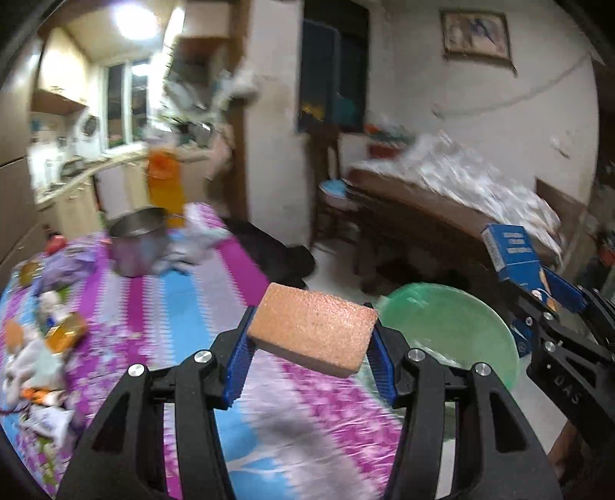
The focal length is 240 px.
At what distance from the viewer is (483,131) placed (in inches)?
47.10

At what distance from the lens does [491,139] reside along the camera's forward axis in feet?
3.83

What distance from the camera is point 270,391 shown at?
0.22 m

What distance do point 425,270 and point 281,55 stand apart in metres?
1.60

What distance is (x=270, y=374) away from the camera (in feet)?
0.78

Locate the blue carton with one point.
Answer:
(513,254)

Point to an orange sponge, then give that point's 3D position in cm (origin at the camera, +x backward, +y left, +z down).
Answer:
(313,334), at (-9.0, -0.2, 3.2)

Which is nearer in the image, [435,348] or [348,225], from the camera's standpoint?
[435,348]

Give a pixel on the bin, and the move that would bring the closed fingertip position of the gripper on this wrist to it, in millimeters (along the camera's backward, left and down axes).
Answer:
[454,331], offset (-243, -277, 112)

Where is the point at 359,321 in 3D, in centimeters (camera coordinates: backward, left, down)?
(-9.3, -2.0, 2.8)

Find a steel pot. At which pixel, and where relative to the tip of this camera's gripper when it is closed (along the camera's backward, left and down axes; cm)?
(137,242), offset (-19.5, 29.6, -5.5)

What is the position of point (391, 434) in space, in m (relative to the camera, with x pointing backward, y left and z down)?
(-0.178, -0.083, 0.183)

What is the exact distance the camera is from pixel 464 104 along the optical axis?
48.34 inches

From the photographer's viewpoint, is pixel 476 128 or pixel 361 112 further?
pixel 361 112

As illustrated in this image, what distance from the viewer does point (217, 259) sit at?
420 mm

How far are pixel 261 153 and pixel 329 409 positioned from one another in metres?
1.45

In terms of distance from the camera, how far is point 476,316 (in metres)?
0.34

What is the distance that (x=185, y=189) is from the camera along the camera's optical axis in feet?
4.66

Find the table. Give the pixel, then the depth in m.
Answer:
[185,308], 0.307 m

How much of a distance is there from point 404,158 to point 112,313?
174.5 cm

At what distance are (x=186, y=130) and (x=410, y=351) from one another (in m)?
2.31

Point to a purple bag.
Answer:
(65, 265)

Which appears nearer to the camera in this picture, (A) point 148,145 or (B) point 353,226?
(A) point 148,145
